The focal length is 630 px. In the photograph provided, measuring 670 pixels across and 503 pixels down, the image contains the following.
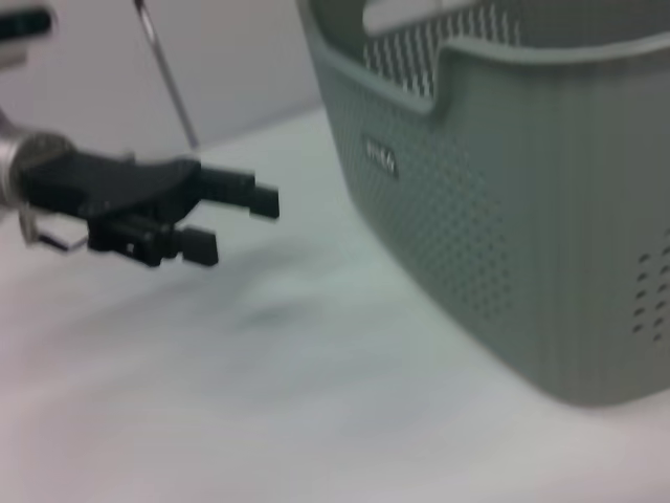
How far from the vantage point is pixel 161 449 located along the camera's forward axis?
0.38m

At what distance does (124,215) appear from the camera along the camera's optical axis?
0.38 meters

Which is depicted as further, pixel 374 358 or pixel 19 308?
pixel 19 308

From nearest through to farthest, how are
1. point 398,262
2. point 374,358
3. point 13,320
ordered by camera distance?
point 374,358 → point 398,262 → point 13,320

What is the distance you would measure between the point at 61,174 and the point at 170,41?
0.38m

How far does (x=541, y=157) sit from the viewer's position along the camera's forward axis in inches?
10.03

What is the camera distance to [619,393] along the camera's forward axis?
1.077 ft

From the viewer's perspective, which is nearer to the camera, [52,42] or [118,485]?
[118,485]

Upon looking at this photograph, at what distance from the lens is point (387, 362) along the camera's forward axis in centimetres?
39.6

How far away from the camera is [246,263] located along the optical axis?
53.4 cm

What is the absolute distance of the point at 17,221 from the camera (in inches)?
28.19

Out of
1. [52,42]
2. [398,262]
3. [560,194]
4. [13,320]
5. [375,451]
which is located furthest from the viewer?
[52,42]

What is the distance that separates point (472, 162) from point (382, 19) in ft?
1.88

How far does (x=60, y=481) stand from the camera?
1.232 ft

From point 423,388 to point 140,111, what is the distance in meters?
0.54

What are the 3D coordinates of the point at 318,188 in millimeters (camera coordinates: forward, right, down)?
(619, -23, -64)

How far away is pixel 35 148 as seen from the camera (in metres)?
0.41

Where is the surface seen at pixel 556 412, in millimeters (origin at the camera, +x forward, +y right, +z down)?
(337, 113, 84)

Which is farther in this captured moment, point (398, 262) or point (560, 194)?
point (398, 262)

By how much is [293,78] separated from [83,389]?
1.610 ft

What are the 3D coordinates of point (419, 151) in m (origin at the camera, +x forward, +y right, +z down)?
(0.344, 0.042, -0.055)

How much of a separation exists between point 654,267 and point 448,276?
0.12 metres

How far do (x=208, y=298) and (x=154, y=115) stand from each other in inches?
13.97
